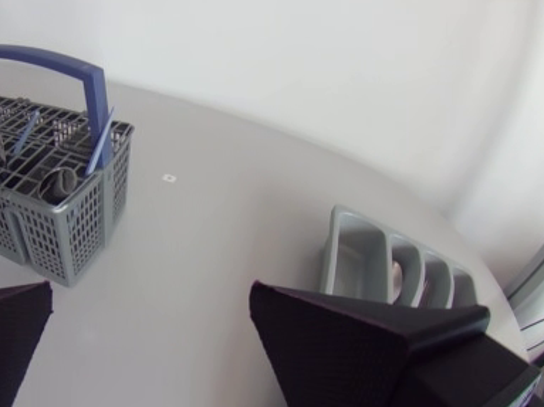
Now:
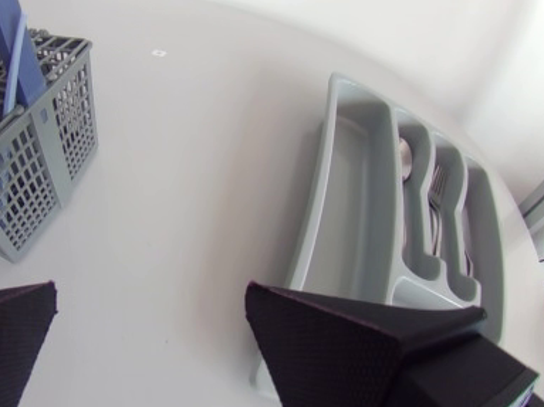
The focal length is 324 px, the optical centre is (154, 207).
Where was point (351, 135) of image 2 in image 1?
[348, 261]
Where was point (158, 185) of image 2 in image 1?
[174, 326]
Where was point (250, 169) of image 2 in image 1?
hidden
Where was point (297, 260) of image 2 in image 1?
hidden
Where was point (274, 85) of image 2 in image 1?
[279, 213]
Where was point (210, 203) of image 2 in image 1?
[221, 344]
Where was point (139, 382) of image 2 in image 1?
out of view
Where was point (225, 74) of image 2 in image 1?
[234, 202]
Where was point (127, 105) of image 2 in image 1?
[143, 238]
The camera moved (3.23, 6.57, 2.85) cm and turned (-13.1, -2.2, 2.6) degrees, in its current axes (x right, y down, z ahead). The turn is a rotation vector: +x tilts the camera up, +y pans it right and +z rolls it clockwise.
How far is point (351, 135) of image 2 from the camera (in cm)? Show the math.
Same point in image 1: (348, 261)
Lens distortion: too large to triangulate
Depth ≈ 34.9 cm
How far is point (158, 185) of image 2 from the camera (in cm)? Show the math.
Same point in image 1: (174, 326)
Lens distortion: too large to triangulate
Depth ≈ 29.6 cm
